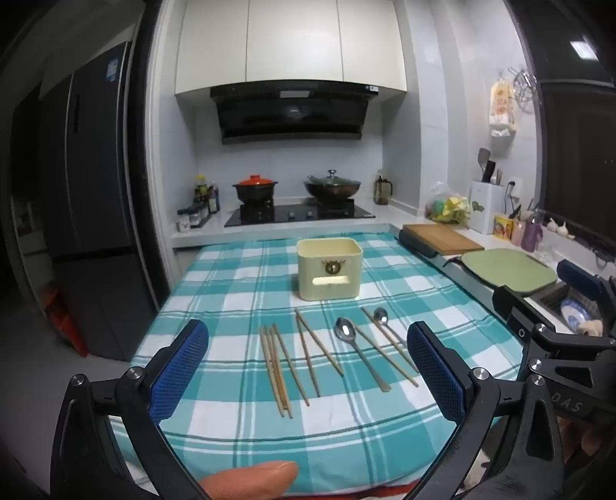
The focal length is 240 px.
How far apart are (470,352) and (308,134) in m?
1.452

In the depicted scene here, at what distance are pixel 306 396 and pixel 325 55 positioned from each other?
1.376 meters

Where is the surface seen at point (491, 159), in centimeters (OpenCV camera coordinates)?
(97.7, -50.4, 89.4)

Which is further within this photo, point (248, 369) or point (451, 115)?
point (451, 115)

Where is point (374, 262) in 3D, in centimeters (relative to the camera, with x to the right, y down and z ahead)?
(23.3, 2.8, 79.5)

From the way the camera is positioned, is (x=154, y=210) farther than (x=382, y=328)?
Yes

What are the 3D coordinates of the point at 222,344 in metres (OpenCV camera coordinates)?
(-0.172, 0.186, 0.446)

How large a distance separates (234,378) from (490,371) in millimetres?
481

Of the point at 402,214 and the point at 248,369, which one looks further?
the point at 402,214

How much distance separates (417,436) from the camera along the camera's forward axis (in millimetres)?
236

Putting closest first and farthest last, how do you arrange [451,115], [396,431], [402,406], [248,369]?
1. [396,431]
2. [402,406]
3. [248,369]
4. [451,115]

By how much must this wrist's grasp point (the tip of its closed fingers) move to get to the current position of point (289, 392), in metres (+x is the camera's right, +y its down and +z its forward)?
(-0.026, 0.190, 0.211)

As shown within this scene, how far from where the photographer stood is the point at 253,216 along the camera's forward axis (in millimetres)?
1192

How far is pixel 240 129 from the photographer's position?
1.224 m

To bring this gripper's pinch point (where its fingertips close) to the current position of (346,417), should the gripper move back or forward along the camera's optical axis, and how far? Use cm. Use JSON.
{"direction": "forward", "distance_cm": 15.7}

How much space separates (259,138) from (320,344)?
52.72 inches

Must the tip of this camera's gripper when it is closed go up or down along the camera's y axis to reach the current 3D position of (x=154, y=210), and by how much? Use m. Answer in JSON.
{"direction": "up", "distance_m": 0.221}

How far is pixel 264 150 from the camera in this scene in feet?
4.598

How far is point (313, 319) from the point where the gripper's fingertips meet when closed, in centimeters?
41.4

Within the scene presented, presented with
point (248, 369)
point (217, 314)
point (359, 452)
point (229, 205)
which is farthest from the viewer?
point (229, 205)

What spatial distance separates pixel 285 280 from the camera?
0.703 metres

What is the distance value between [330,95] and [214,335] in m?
1.262

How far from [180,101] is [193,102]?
0.148 metres

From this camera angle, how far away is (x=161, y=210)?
0.868 meters

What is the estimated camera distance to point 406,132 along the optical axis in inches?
44.93

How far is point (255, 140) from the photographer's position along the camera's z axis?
1369 mm

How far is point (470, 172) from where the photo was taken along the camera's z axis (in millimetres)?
941
